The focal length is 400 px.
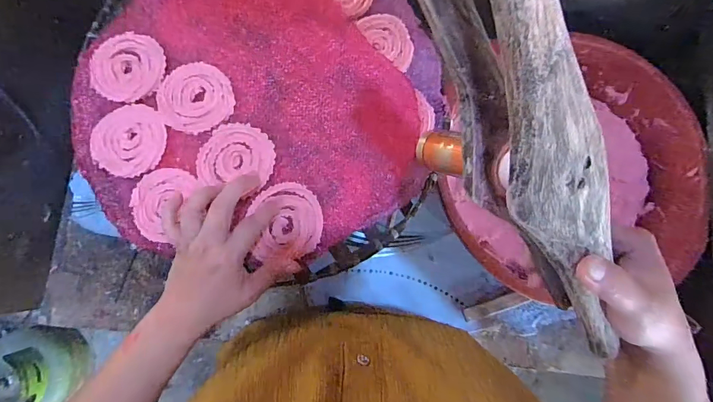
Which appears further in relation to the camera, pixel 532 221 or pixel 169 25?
pixel 169 25

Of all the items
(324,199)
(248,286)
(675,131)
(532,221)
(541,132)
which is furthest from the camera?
(675,131)

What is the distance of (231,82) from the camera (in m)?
0.43

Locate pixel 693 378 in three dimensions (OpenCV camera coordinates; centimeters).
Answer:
(23.8, 12.5, 27.9)

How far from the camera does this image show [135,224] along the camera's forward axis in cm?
41.0

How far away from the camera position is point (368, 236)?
1.355 ft

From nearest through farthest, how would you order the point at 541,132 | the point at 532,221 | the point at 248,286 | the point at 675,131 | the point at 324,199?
the point at 541,132, the point at 532,221, the point at 248,286, the point at 324,199, the point at 675,131

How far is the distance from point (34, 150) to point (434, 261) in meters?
0.60

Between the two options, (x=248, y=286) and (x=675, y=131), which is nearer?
(x=248, y=286)

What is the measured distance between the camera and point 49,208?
588 mm

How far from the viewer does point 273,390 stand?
30.7cm

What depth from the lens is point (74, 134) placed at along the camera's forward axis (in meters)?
0.42

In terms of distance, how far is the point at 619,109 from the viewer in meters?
0.61

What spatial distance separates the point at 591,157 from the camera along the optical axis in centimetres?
21.7

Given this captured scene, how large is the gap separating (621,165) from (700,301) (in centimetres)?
19.7

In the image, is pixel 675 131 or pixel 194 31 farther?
pixel 675 131

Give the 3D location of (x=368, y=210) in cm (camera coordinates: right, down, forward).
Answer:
(1.2, 1.0, 41.8)

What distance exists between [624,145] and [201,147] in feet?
1.84

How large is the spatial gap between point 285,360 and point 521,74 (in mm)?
283

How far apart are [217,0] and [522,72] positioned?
38.4 centimetres

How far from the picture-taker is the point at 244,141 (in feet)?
1.38

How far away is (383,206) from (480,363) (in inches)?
6.85

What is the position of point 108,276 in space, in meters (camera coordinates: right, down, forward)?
(-0.381, 0.116, 0.606)
